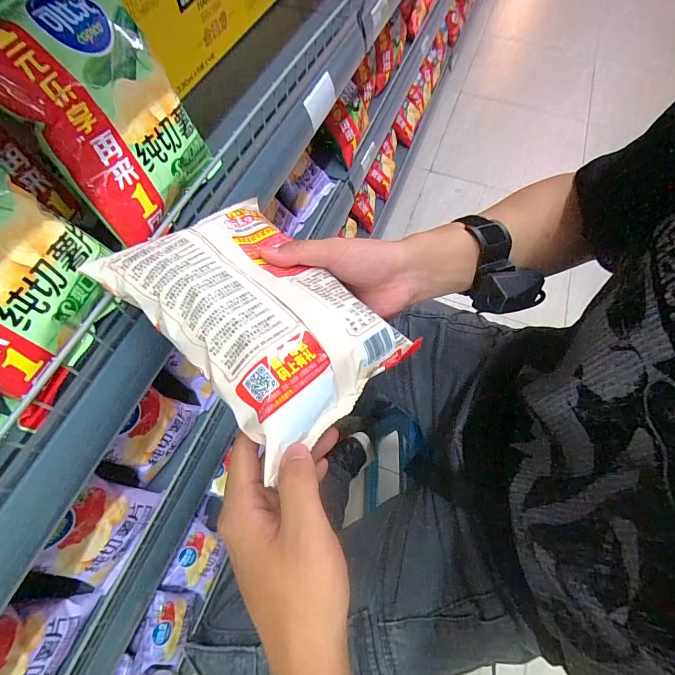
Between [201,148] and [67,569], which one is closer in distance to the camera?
[201,148]

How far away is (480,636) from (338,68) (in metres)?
0.721

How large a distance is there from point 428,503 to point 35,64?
20.59 inches

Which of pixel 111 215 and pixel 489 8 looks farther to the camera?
pixel 489 8

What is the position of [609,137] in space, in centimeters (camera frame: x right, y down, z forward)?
(117.1, -86.4, 166.8)

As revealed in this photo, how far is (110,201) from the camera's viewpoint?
320mm

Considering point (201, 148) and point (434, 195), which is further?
point (434, 195)

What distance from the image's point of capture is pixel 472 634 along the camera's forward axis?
0.393m

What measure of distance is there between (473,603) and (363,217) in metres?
0.966

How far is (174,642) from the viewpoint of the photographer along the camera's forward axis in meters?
0.660

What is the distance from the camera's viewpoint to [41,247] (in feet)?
0.880

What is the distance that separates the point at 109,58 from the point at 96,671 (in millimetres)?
654

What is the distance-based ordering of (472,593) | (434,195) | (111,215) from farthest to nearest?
(434,195) > (472,593) > (111,215)

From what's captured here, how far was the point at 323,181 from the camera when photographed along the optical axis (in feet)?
2.646

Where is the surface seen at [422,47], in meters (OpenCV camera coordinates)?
(0.232, -0.788, 1.053)

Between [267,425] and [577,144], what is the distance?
6.464 ft

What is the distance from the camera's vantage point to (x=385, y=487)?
1.023 meters

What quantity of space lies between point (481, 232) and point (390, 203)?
952 millimetres

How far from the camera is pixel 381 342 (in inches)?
11.43

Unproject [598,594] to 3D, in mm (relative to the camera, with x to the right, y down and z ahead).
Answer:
(147, 145, 218)

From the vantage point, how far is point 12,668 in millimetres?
389

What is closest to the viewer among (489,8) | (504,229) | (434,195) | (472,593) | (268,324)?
(268,324)

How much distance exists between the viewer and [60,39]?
267 mm
